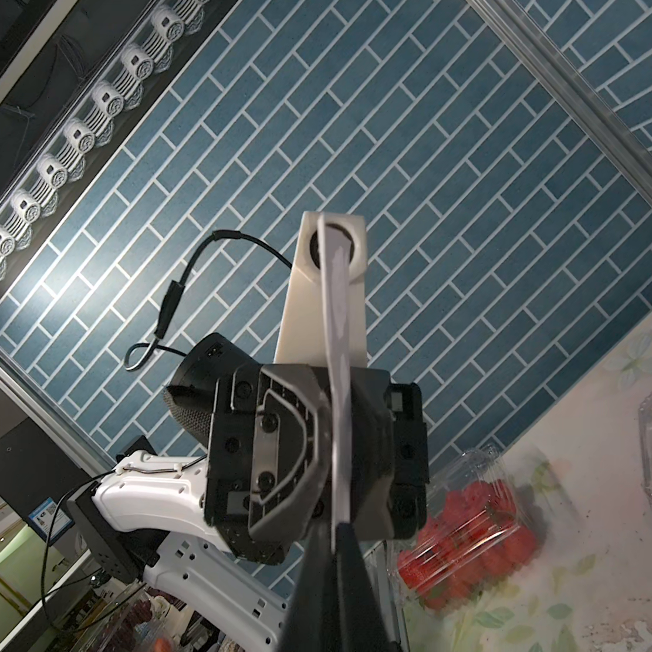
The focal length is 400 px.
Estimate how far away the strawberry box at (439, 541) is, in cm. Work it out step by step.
Actual size: about 20.2 cm
Edges: (390, 571), (514, 497)
Apparent size = sqrt((514 - 390)^2 + (571 - 497)^2) = 144 px
Depth = focal length * actual size / apparent size = 400 * 20.2 / 144 = 56.1 cm
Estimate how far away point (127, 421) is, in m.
0.747
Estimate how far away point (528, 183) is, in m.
0.682
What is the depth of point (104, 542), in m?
0.409
